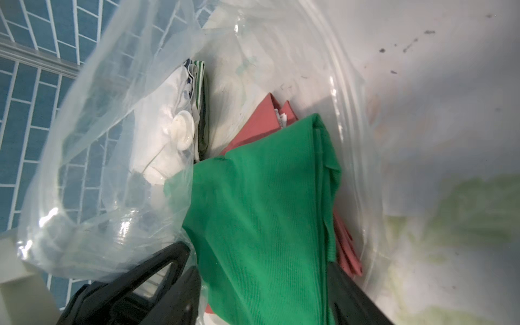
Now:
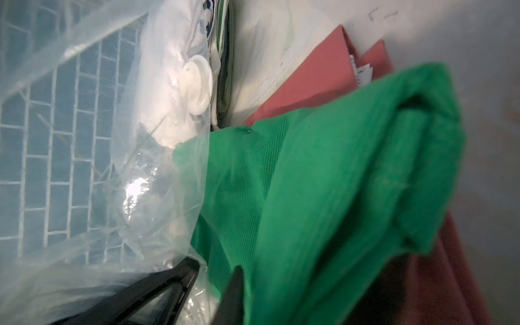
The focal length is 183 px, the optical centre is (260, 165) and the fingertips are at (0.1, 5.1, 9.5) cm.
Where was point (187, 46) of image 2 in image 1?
[175, 107]
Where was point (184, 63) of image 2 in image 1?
[173, 117]
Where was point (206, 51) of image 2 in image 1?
[189, 109]
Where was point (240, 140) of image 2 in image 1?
[218, 164]
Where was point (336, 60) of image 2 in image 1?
[269, 111]
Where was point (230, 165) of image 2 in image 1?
[210, 182]
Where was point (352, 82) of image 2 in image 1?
[277, 123]
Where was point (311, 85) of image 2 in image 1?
[256, 125]
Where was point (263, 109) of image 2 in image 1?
[232, 143]
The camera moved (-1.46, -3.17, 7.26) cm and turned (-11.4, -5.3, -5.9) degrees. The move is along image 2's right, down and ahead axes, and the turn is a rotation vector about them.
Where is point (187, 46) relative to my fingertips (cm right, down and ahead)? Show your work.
In image 1: (175, 107)
Lens distortion: small, but non-square pixels can throw off triangulation
Estimated depth ≈ 18.4 cm
Right of the camera ≈ -7.4 cm
Down from the camera ≈ -11.2 cm
From the fingertips = (right, down, depth) - fingertips = (-7.4, -11.2, 18.4) - (0.1, 5.1, 9.5) = (-7.5, -16.3, 8.9) cm
Is that point where the fingertips would close? no
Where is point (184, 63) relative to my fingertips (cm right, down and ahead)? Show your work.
In image 1: (173, 117)
Lens distortion: small, but non-square pixels can throw off triangulation
Estimated depth ≈ 18.6 cm
Right of the camera ≈ -7.8 cm
Down from the camera ≈ -9.8 cm
From the fingertips = (right, down, depth) - fingertips = (-7.8, -9.8, 18.6) - (0.1, 5.1, 9.5) = (-7.9, -14.9, 9.1) cm
Is that point where the fingertips would close? no
